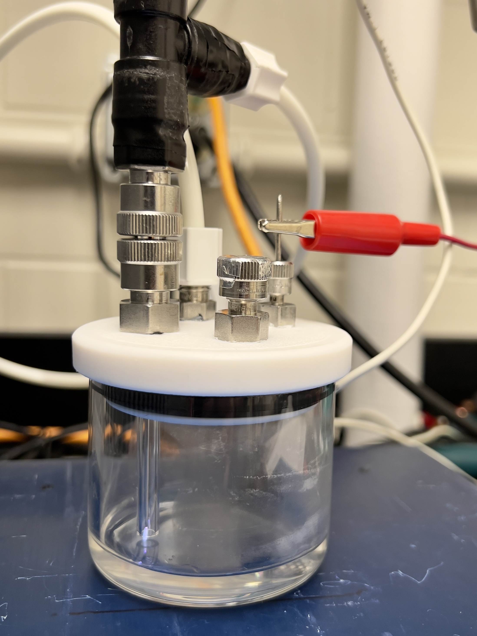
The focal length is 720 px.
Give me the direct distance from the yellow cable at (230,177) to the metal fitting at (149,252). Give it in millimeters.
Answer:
119 millimeters
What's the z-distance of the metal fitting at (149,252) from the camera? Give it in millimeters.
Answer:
178 millimeters
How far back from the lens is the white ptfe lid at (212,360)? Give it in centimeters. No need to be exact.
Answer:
16 centimeters
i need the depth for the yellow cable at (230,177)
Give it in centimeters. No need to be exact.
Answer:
29 centimeters
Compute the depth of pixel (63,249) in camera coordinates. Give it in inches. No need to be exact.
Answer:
13 inches
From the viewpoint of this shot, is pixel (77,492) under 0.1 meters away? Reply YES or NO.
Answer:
NO
